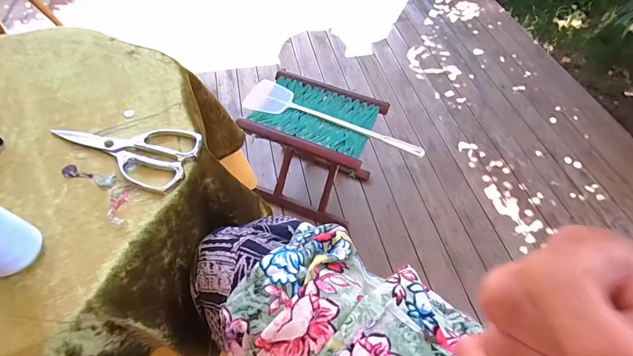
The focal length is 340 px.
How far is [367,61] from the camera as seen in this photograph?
1.416 m

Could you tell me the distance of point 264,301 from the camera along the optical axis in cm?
32.7

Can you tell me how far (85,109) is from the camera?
1.431 feet

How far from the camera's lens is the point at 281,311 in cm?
32.1

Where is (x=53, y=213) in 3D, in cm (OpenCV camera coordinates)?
(-26.7, 3.6, 34.7)

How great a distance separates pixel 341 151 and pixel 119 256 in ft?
1.745

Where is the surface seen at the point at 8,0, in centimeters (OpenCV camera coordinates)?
(-135.9, -78.4, 151.3)

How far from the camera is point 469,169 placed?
111.8 centimetres

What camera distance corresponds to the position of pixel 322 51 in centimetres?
144.0

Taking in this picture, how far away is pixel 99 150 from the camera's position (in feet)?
1.292

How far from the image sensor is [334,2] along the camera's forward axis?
66.48 inches

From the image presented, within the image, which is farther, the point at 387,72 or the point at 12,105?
the point at 387,72

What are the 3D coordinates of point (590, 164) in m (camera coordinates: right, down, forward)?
(0.926, -0.046, 1.159)

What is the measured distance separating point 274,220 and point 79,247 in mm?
226

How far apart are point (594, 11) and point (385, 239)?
212.1 cm

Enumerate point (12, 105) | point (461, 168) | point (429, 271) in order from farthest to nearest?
1. point (461, 168)
2. point (429, 271)
3. point (12, 105)

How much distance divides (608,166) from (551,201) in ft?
0.994

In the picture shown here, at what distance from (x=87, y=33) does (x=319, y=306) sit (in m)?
0.528

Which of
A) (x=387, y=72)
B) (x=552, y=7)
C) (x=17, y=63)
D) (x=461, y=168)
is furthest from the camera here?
(x=552, y=7)

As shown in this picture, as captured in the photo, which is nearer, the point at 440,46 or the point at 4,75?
the point at 4,75

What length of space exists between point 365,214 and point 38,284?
0.807m

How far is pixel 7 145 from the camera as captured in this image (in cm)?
39.6

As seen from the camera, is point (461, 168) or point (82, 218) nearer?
point (82, 218)
